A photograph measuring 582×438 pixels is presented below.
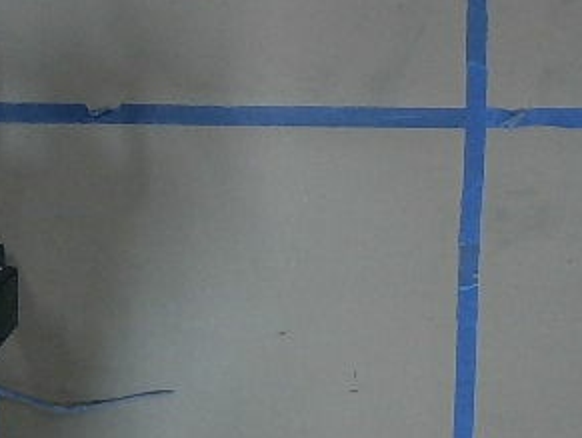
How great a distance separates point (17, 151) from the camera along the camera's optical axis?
46.6 centimetres

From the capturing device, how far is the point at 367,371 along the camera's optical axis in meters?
0.477

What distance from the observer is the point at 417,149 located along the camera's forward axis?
1.503ft

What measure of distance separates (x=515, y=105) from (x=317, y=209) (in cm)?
11.0

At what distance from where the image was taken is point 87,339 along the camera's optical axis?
0.480 m

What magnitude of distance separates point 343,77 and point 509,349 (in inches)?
6.36

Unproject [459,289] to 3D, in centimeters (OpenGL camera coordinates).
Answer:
(8.5, -3.5, -46.9)

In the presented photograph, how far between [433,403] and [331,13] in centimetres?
20.4

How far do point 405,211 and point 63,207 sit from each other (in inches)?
6.74

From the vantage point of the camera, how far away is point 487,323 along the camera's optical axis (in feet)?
1.545

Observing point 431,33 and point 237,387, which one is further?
point 237,387

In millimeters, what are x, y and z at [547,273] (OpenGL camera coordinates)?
(129, -27, -466)

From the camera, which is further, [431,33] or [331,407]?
[331,407]

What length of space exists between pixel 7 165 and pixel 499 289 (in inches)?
10.00

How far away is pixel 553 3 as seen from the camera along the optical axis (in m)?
0.445

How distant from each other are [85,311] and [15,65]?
5.02 inches

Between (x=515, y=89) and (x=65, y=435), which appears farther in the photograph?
(x=65, y=435)

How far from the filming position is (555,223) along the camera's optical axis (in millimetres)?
462

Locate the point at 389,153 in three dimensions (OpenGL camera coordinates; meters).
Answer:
(0.049, 0.033, -0.459)

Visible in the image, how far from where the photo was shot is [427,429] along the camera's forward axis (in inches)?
18.93

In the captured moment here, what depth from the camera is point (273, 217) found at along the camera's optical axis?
1.530 feet
